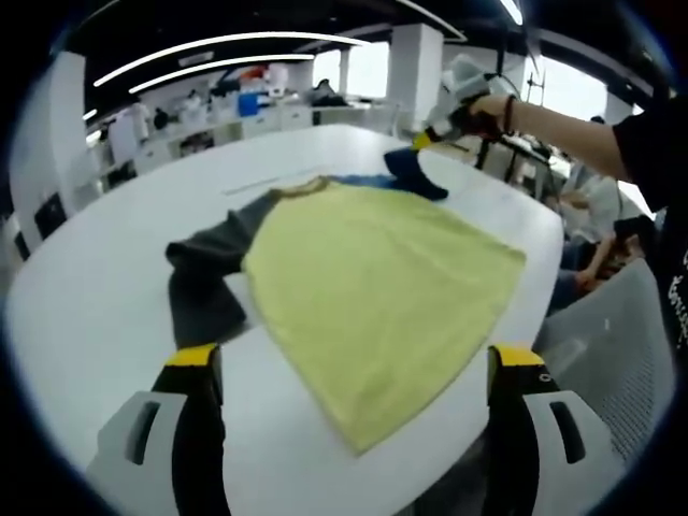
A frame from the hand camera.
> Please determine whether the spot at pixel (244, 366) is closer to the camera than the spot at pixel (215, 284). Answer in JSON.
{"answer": true}
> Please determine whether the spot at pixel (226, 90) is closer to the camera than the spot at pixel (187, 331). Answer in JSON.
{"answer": false}
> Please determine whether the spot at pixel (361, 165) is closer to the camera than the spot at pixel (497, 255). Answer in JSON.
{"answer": false}
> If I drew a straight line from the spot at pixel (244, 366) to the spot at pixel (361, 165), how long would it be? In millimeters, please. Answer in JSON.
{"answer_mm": 543}
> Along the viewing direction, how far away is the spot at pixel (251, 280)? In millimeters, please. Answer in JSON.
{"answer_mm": 252}
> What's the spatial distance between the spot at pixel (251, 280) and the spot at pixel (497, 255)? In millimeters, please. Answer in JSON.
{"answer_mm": 355}
